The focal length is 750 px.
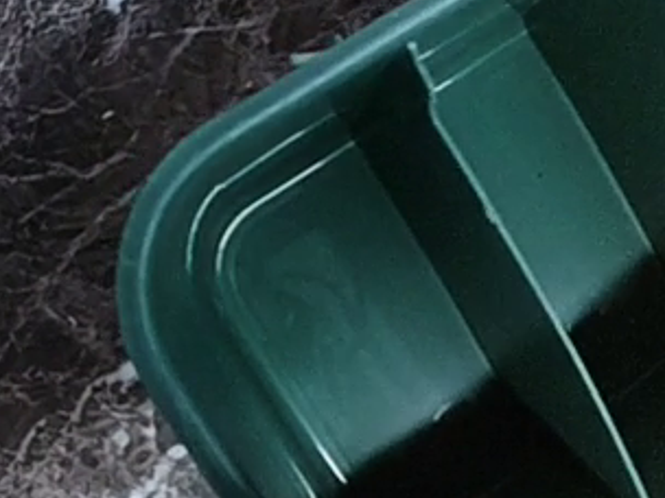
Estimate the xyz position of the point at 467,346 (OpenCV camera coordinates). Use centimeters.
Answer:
(3.7, 2.7, 20.3)

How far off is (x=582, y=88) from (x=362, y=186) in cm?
6.6

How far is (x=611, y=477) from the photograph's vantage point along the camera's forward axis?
155mm

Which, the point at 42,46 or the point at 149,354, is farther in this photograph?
the point at 42,46

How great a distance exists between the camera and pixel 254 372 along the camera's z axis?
0.631ft

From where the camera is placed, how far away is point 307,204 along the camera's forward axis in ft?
0.640

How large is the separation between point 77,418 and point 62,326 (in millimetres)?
25

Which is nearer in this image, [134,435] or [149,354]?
[149,354]

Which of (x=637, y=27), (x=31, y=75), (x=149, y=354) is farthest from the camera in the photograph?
(x=31, y=75)

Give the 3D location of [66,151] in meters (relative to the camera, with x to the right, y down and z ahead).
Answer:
(-0.069, -0.025, 0.186)

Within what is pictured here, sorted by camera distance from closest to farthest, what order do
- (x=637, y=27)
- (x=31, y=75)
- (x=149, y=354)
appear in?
1. (x=149, y=354)
2. (x=637, y=27)
3. (x=31, y=75)

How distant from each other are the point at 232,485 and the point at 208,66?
0.399ft

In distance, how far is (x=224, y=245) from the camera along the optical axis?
7.58 inches

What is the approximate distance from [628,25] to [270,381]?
125 mm

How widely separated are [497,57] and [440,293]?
0.216ft

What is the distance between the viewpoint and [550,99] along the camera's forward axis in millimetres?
202

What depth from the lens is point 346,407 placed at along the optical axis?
0.199 metres

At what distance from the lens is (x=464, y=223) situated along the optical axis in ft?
0.504

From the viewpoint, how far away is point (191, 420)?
10.2cm

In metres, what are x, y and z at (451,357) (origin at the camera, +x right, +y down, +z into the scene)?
(0.033, 0.029, 0.202)

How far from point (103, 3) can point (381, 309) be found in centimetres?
11.1

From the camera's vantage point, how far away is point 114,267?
19.0 cm

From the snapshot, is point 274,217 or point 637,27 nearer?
point 637,27
